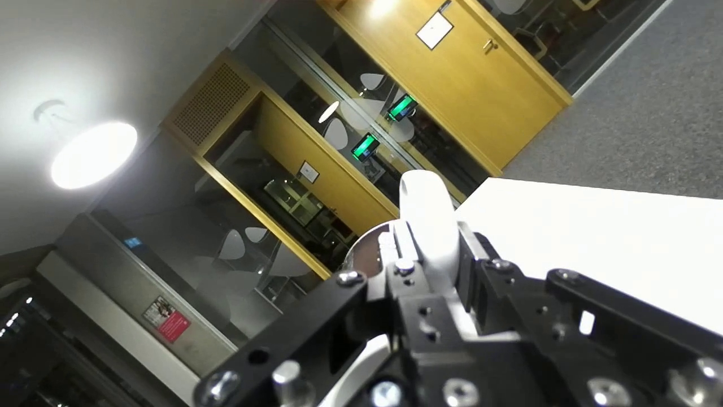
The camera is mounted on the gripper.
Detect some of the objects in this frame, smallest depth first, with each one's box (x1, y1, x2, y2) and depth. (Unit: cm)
round ceiling lamp: [51, 122, 137, 189]; 259.0 cm
white paper sign: [417, 12, 453, 49]; 388.6 cm
wooden door: [319, 0, 571, 175]; 392.4 cm
white chair: [389, 118, 415, 142]; 395.8 cm
white chair: [360, 73, 386, 90]; 399.2 cm
white chair: [324, 118, 349, 150]; 406.1 cm
red poster: [143, 297, 190, 343]; 408.2 cm
white chair: [245, 227, 269, 243]; 410.4 cm
white chair: [216, 229, 246, 260]; 411.2 cm
white chair: [268, 242, 310, 277]; 415.2 cm
wooden door: [255, 96, 397, 236]; 427.5 cm
white paper sign: [299, 161, 319, 183]; 445.2 cm

